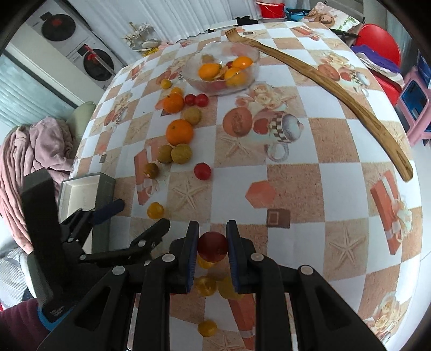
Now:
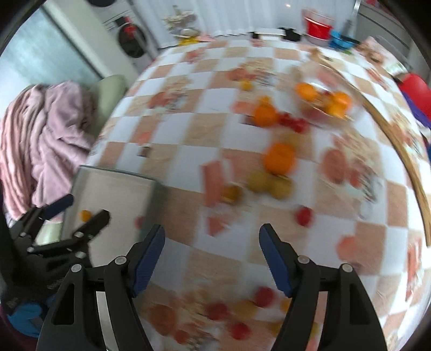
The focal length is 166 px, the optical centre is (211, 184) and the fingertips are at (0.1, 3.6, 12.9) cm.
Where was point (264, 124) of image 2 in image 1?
[175, 110]
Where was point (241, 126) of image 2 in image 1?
[160, 118]
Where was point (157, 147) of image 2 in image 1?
[110, 153]
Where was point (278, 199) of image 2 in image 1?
[182, 164]
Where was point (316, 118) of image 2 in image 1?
[219, 88]
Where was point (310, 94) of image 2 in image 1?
[210, 70]
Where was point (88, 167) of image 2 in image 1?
[67, 181]
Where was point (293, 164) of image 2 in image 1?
[196, 133]
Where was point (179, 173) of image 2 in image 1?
[122, 166]
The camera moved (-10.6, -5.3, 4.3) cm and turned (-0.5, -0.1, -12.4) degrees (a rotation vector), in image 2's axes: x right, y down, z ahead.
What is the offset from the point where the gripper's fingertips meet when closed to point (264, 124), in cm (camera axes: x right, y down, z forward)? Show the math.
Match in image 1: (175, 110)
Lens distortion: too large to triangulate
Estimated depth ≈ 20.4 cm
Right of the camera ≈ 7.1 cm
Down from the camera ≈ -8.1 cm
From the fingertips = (right, down, depth) − fingertips = (7.1, -8.1, 20.4) − (0.1, 3.6, 12.9) = (7.0, -11.7, 7.5) cm
Between the fingers? no
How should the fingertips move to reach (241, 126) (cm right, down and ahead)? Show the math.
Match in image 1: (160, 118)
Lens distortion: too large to triangulate
Estimated depth ≈ 22.7 cm
Right of the camera ≈ 4.3 cm
Down from the camera ≈ -8.3 cm
From the fingertips = (right, down, depth) − fingertips = (4.3, -8.3, 22.7) − (0.1, 3.6, 12.9) = (4.2, -11.9, 9.8) cm
Between the fingers? no
